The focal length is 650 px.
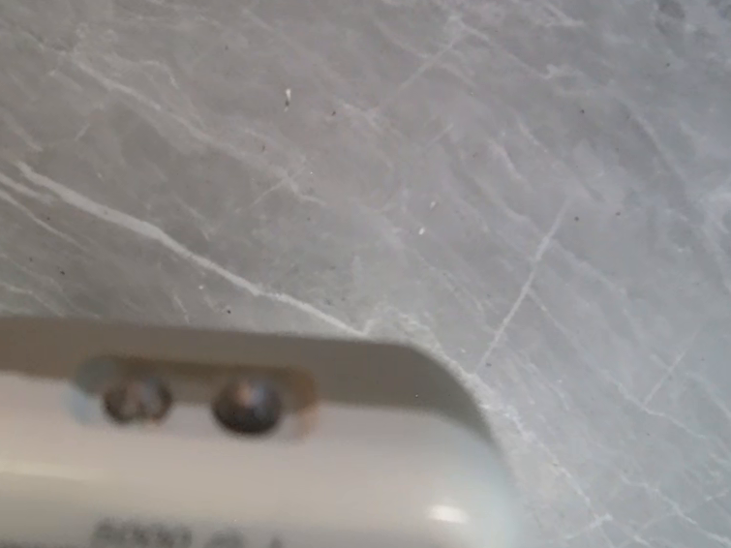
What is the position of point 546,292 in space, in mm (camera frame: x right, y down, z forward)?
(38, 4, 165)

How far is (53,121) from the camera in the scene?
0.126m

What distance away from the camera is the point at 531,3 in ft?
0.506

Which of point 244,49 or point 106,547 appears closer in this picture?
point 106,547

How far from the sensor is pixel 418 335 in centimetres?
15.7

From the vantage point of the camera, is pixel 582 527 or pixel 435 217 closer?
pixel 435 217

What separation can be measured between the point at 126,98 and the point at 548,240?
9.8cm

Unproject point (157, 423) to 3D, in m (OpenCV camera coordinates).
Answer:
(-0.015, 0.010, 0.044)

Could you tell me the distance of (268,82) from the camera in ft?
0.456

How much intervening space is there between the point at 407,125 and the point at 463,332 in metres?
0.046

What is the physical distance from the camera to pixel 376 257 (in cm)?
15.1

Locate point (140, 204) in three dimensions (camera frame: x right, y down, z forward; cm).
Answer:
(-4.9, -1.4, 13.4)

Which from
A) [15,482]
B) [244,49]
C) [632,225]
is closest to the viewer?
[15,482]

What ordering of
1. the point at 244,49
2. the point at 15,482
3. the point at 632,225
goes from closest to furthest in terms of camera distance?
1. the point at 15,482
2. the point at 244,49
3. the point at 632,225

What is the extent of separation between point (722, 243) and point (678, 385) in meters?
0.032

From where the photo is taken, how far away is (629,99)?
0.538 ft

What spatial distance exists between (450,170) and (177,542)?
119 millimetres

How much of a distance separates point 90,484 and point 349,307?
0.361ft

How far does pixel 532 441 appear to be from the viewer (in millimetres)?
169

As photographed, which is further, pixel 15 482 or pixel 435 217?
pixel 435 217

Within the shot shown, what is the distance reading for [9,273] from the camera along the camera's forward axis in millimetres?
127

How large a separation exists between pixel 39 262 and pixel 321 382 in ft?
0.341

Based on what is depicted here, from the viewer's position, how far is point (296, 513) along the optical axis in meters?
0.045
